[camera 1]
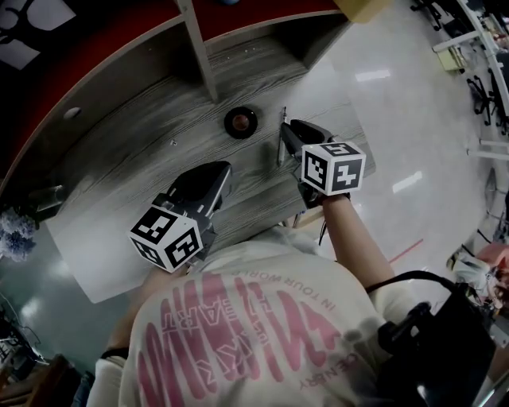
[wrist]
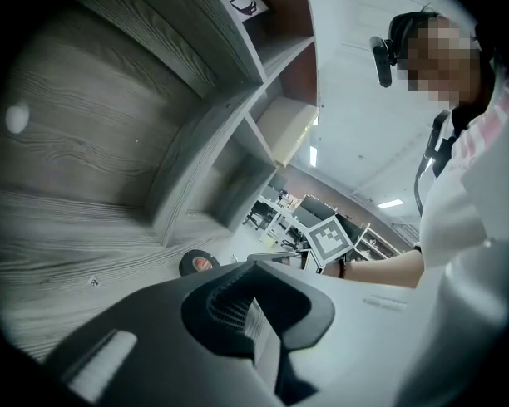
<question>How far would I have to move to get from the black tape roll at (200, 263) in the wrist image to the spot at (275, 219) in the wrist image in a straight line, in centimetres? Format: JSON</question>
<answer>{"estimate_cm": 223.4}</answer>
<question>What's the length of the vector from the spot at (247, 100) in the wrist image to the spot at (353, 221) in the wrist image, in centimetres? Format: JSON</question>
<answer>{"estimate_cm": 512.9}</answer>
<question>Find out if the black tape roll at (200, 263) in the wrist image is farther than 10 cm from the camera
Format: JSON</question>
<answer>{"estimate": true}</answer>
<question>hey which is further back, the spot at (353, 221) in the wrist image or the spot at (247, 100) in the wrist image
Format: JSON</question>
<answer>{"estimate": "spot at (353, 221) in the wrist image"}</answer>
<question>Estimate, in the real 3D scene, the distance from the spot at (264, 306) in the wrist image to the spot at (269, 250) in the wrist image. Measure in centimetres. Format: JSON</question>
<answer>{"estimate_cm": 236.0}</answer>
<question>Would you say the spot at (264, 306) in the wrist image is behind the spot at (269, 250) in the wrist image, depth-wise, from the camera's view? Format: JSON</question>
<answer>{"estimate": false}</answer>
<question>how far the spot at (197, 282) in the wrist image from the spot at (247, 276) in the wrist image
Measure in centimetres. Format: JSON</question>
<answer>{"estimate_cm": 3.9}</answer>
